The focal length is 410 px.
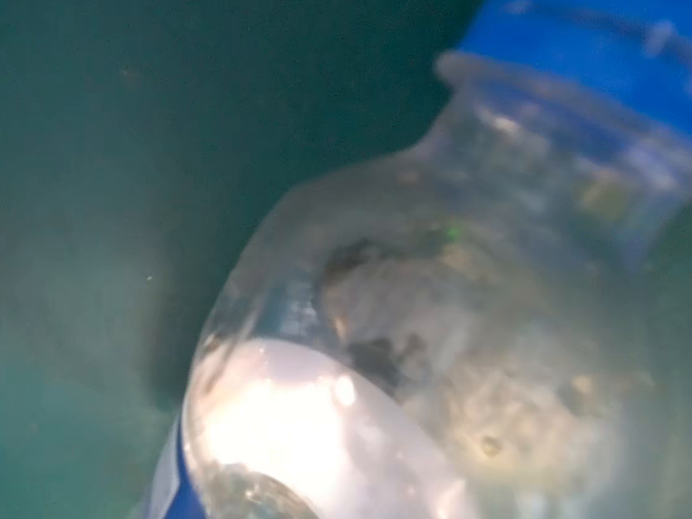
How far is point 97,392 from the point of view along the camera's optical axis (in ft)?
0.334

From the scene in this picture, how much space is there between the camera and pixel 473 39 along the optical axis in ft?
0.265

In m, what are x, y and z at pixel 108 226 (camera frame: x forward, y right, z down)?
(0.088, -0.056, -0.007)

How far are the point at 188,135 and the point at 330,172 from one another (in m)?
0.030

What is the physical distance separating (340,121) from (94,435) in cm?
10.6

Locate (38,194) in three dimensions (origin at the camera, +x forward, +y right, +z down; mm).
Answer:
(86, -72, -15)

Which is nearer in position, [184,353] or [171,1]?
[171,1]

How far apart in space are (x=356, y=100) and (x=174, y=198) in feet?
0.136

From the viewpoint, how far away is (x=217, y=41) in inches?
3.11

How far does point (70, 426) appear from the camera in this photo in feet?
0.346

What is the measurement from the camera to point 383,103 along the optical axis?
3.28 inches

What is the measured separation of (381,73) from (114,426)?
10.8cm

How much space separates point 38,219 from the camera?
87 mm

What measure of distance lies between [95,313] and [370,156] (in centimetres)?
7.5

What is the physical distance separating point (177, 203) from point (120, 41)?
0.099 feet

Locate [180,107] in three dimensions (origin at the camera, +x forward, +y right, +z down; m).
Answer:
(0.082, -0.034, -0.028)

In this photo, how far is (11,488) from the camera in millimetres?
114

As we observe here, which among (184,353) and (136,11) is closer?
(136,11)

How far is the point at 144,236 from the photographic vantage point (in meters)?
0.089

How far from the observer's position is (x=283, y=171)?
3.40 inches

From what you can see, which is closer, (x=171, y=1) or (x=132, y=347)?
(x=171, y=1)
